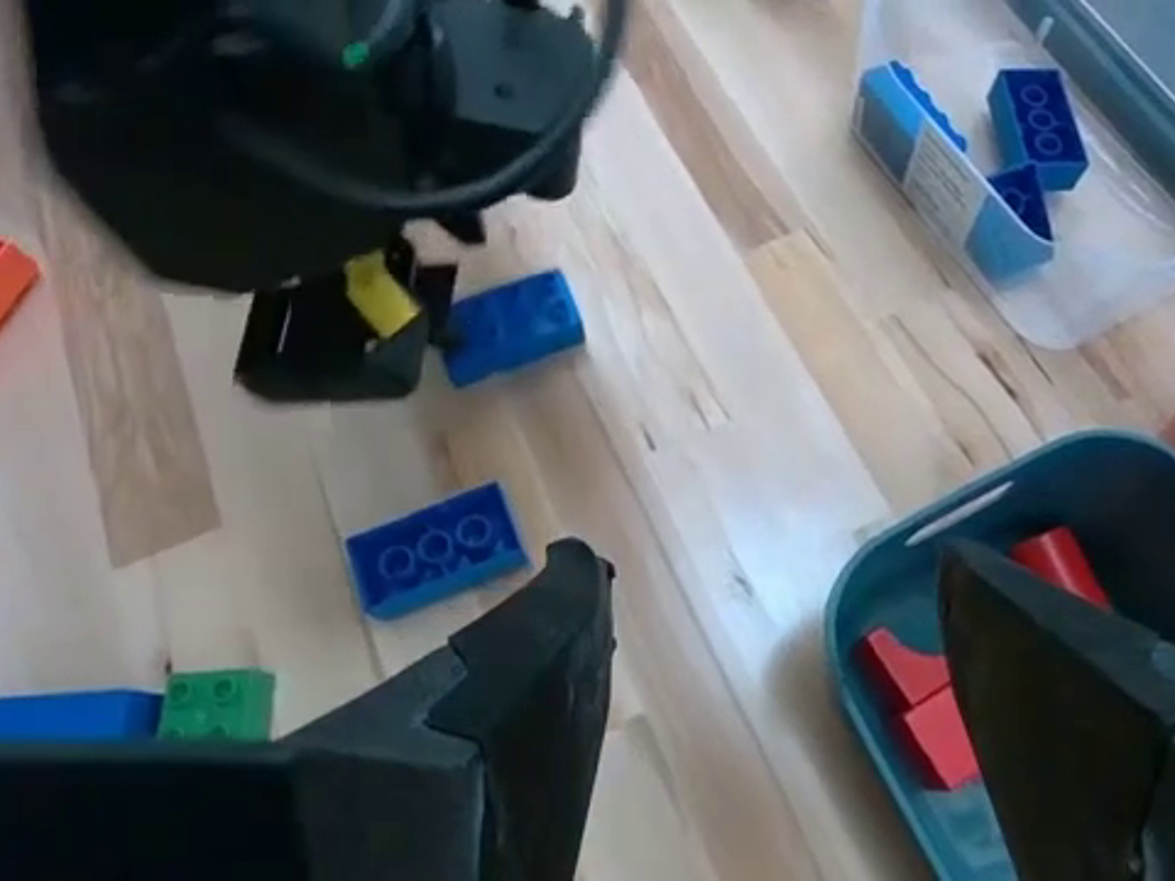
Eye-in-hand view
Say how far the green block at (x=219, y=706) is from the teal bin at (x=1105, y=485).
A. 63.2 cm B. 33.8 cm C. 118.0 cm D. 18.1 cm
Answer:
B.
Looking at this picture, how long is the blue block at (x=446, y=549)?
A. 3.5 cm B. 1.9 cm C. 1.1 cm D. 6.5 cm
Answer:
D.
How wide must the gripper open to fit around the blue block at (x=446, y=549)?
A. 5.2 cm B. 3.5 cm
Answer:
B.
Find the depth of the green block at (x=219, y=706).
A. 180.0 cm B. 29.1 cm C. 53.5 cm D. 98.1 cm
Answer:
B.
